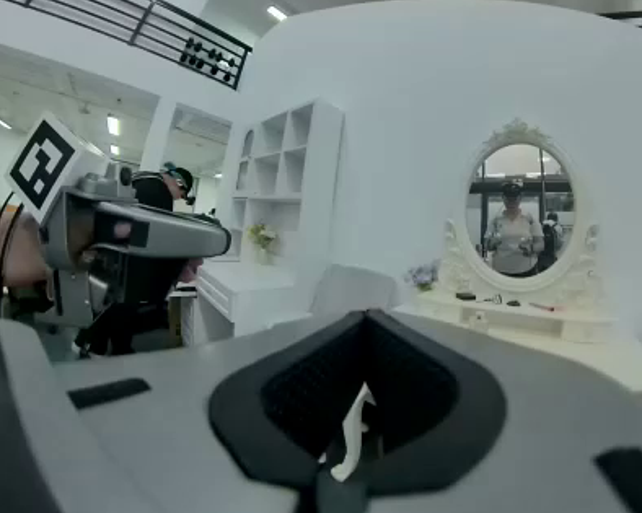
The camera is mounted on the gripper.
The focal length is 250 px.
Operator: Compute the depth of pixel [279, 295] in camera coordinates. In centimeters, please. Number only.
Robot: 140
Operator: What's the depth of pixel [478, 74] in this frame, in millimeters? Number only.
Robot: 800
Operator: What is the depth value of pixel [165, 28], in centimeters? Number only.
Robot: 232
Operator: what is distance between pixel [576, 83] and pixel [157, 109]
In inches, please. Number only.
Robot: 152
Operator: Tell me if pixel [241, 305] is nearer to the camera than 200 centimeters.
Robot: yes
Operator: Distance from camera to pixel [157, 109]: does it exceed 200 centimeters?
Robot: yes
